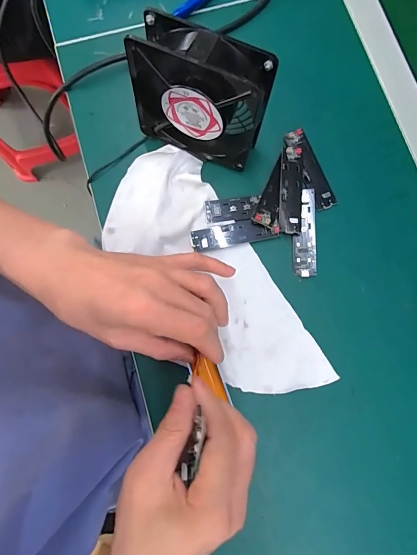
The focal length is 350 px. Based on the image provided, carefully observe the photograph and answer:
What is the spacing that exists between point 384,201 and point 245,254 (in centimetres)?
16.7

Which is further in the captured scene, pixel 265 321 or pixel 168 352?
pixel 265 321

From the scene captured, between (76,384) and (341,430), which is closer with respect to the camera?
(341,430)

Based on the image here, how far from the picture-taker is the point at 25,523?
33.4 cm

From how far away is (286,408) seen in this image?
0.342 meters

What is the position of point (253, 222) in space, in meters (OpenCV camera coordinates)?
(0.047, -0.058, 0.363)

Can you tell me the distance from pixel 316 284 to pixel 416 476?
7.56 inches

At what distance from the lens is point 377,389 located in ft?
1.139

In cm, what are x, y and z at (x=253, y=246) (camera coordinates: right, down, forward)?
(4.7, -3.3, 36.4)

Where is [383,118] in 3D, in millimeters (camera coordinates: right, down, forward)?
(191, -174, 364)

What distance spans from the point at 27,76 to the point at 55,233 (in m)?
0.747

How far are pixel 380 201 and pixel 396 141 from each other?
0.068 meters

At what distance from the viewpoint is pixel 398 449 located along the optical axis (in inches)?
13.06

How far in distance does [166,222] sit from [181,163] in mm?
69

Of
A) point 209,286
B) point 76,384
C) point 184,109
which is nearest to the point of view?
point 209,286

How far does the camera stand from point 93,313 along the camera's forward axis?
0.848 ft

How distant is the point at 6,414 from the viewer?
0.284m

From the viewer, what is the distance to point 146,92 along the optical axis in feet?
1.033

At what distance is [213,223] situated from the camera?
0.363m

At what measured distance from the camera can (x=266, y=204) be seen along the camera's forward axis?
354mm

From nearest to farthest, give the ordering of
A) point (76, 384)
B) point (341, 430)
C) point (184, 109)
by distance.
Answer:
point (184, 109) < point (341, 430) < point (76, 384)

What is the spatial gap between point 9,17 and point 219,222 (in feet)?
1.934

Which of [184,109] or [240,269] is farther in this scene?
[240,269]
